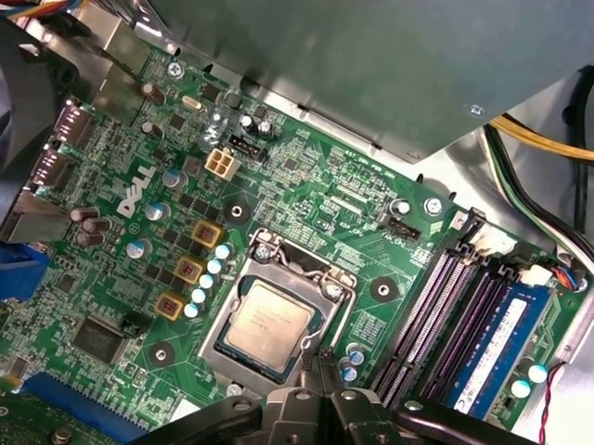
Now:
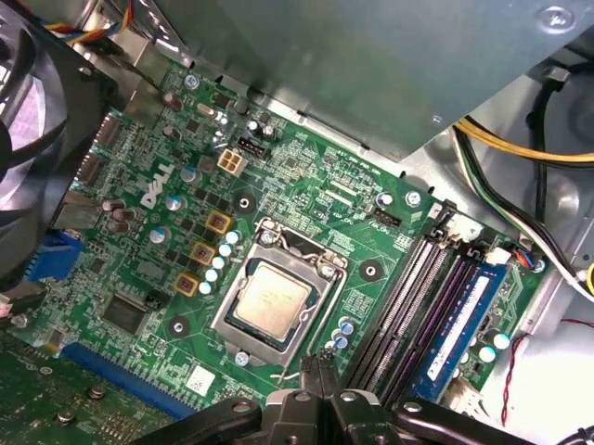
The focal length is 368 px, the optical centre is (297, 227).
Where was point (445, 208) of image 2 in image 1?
[473, 217]
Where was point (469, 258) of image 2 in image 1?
[499, 276]
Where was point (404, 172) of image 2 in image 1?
[421, 176]
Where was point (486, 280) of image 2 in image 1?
[523, 304]
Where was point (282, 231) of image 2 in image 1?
[281, 244]
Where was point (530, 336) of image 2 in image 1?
[567, 364]
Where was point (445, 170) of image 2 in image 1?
[469, 172]
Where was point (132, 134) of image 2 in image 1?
[107, 132]
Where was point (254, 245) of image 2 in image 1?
[248, 260]
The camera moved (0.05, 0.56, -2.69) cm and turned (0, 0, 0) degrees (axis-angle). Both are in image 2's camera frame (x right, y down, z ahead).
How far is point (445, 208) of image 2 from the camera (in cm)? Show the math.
In image 1: (473, 217)
Lens distortion: small
With the camera's turn undone = (473, 217) rotated by (0, 0, 0) degrees = (473, 217)
Parallax in x = 473 - 445 = 28 px
Pixels from centre = 473 - 297 = 176 px
Depth = (focal length * move right - pixels from centre * move ahead) / parallax = (368 * 0.05 - 176 * (-2.69)) / 28 = (18.4 - (-473.44)) / 28 = 491.84 / 28 = 17.6 cm
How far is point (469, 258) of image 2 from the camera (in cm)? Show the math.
In image 1: (499, 276)
Lens distortion: small
With the camera's turn undone = (499, 276) rotated by (0, 0, 0) degrees = (499, 276)
Parallax in x = 499 - 469 = 30 px
Pixels from centre = 499 - 297 = 202 px
Depth = (focal length * move right - pixels from centre * move ahead) / parallax = (368 * 0.05 - 202 * (-2.69)) / 30 = (18.4 - (-543.38)) / 30 = 561.78 / 30 = 18.7 cm
